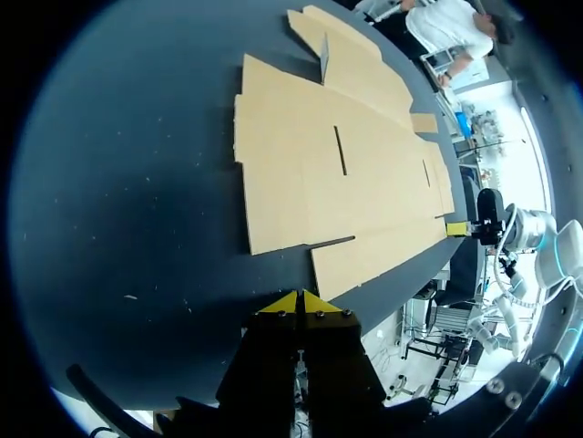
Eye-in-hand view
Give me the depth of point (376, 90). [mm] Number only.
200
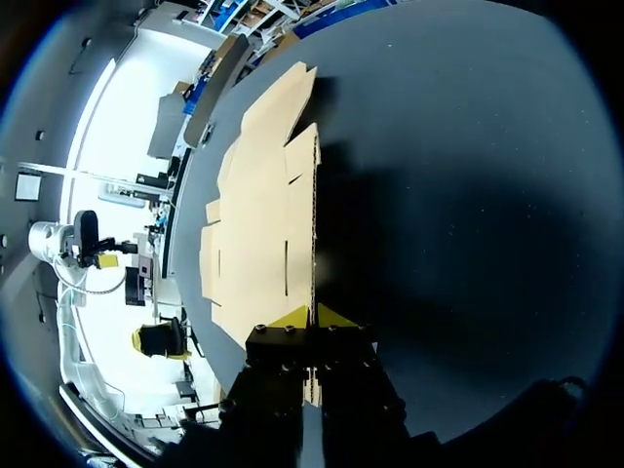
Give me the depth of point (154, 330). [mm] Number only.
2046
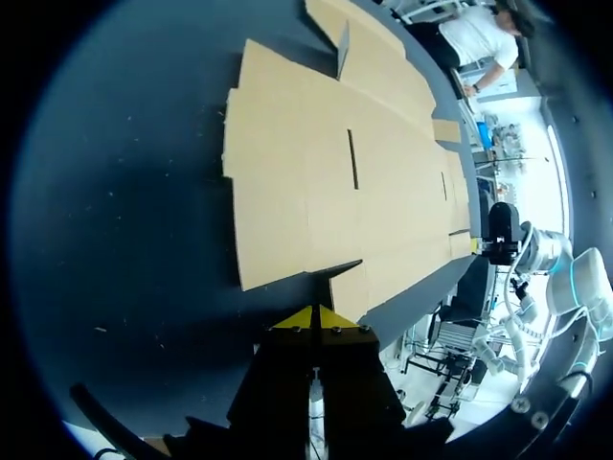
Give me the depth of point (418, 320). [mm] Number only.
198
